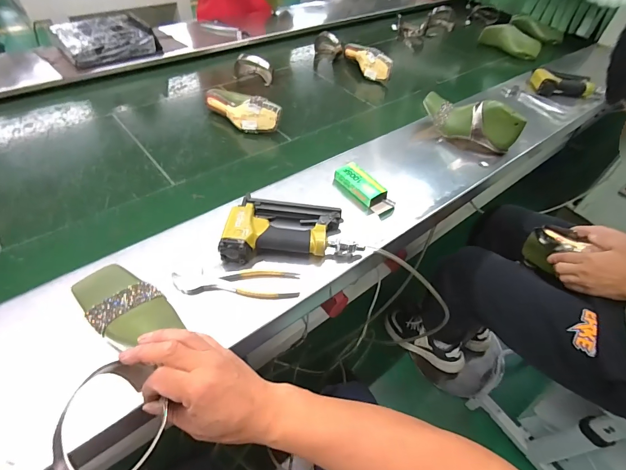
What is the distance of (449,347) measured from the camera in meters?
1.164

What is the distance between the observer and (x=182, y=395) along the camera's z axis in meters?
0.321

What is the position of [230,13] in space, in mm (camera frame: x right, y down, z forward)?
(-341, -920, 1438)

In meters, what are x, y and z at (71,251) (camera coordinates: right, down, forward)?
(-0.431, 0.030, 0.619)

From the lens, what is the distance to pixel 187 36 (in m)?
1.438

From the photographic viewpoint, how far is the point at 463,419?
114.0cm

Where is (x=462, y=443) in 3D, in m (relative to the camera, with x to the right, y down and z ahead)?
(0.142, 0.198, 0.330)

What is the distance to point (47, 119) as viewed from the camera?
859 millimetres

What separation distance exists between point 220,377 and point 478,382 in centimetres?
114.0

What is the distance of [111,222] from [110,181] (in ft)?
0.355

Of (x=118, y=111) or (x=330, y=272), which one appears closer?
(x=330, y=272)

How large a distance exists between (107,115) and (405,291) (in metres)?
1.067

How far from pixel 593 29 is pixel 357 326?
5.438ft

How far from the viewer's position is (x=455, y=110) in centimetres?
84.7

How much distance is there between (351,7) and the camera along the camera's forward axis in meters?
2.018

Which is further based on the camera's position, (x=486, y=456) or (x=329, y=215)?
(x=329, y=215)

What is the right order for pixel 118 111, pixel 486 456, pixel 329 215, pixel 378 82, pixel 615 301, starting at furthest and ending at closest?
pixel 378 82
pixel 118 111
pixel 615 301
pixel 329 215
pixel 486 456

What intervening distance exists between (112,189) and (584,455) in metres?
1.265

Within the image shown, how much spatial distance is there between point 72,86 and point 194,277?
33.78 inches

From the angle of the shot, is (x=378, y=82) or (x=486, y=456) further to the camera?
(x=378, y=82)

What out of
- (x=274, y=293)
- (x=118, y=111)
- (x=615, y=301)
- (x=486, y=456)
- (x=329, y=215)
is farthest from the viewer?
(x=118, y=111)

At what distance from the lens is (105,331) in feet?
1.402

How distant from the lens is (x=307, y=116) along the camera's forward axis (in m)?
0.960
